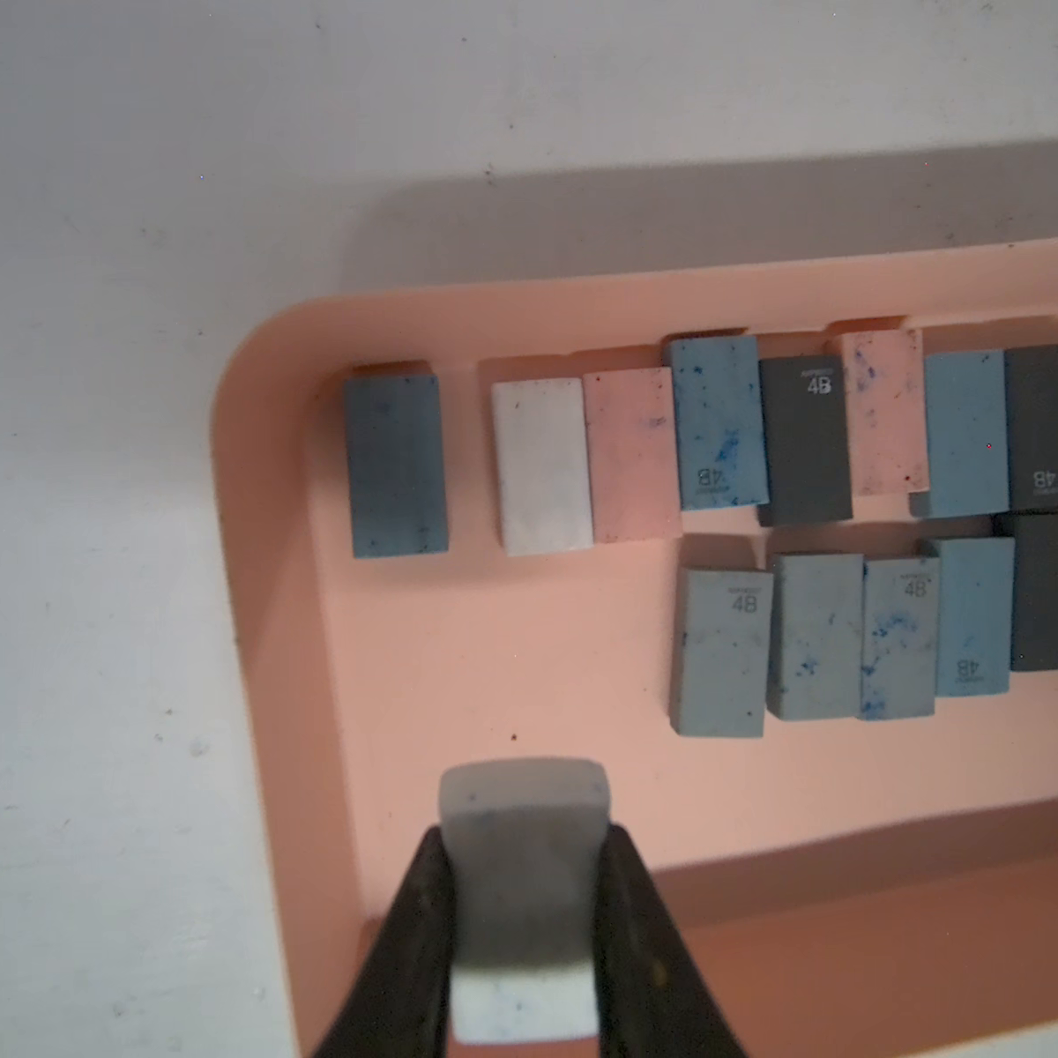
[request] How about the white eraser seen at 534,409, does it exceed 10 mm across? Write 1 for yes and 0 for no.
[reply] 1
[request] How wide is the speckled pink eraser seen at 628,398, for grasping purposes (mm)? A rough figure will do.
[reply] 24
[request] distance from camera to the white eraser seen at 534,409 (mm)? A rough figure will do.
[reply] 160
